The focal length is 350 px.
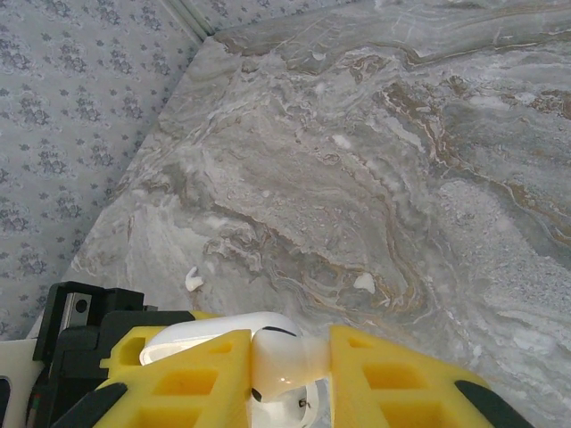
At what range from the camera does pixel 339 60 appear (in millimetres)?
491

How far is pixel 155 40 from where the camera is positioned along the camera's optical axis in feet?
2.31

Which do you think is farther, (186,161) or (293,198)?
(186,161)

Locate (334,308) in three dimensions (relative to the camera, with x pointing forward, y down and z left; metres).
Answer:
(0.333, 0.090, -0.045)

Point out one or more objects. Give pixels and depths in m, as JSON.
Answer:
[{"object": "desk", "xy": [401, 134], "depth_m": 0.382}]

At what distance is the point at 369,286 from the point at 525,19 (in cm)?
33.1

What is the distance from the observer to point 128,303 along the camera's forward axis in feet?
0.60

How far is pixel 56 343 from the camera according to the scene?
15.3cm

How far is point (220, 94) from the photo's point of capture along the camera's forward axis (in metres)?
0.61

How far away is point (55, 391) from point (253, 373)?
0.338 ft

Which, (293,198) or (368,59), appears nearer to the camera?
(293,198)

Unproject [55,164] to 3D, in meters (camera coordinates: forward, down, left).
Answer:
(0.609, -0.087, 0.409)

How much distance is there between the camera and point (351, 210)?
1.219ft

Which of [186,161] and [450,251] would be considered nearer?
[450,251]

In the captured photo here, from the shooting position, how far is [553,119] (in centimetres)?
30.8

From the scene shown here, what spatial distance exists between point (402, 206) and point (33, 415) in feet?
1.02

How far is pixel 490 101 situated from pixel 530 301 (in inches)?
7.92

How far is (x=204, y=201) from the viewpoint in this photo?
501mm
